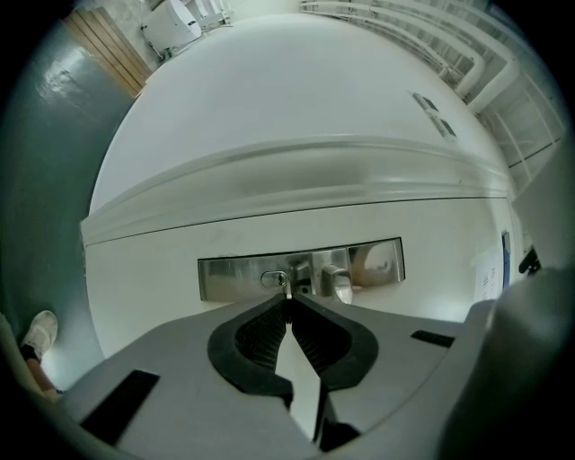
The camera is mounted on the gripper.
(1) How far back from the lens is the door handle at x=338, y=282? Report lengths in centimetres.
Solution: Around 12.5 cm.
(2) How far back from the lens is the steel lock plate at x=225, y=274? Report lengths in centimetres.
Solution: Around 19.6 cm.
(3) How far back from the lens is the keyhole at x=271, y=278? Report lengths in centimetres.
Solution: Around 18.7 cm.
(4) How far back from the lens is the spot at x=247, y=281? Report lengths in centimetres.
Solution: Around 19.0 cm.
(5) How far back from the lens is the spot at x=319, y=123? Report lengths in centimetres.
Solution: Around 19.9 cm.
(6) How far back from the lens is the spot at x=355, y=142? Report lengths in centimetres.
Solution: Around 18.4 cm.
